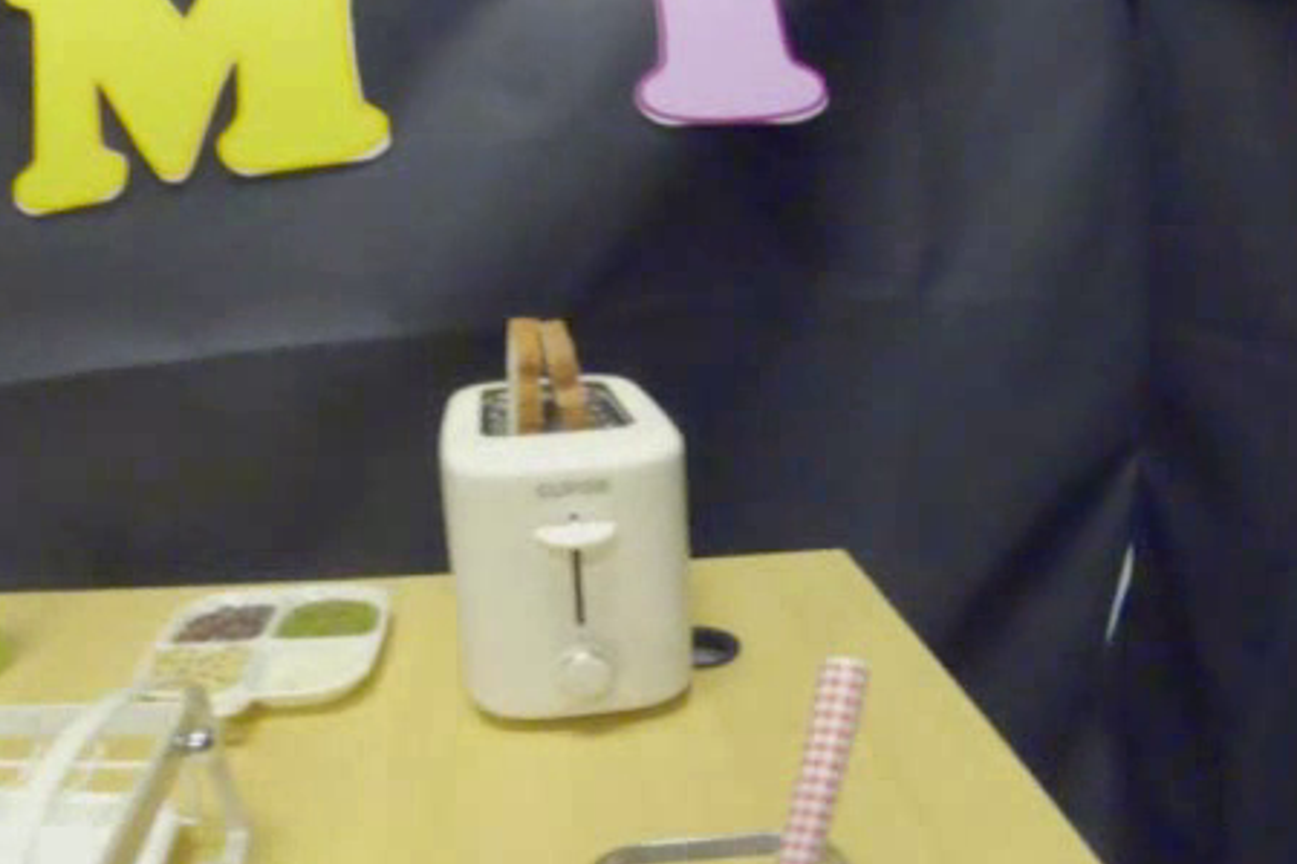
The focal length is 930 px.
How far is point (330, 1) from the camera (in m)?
0.609
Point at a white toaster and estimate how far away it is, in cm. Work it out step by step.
Location: (567, 501)
Endpoints: (448, 555), (684, 540)
Apparent size = √((684 - 448)² + (555 - 540)²) = 236 px
Real size ≈ 11.9 cm
Depth = focal length · real size / apparent size = 930 · 11.9 / 236 = 46.9 cm
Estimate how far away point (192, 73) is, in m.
0.622
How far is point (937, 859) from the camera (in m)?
0.367
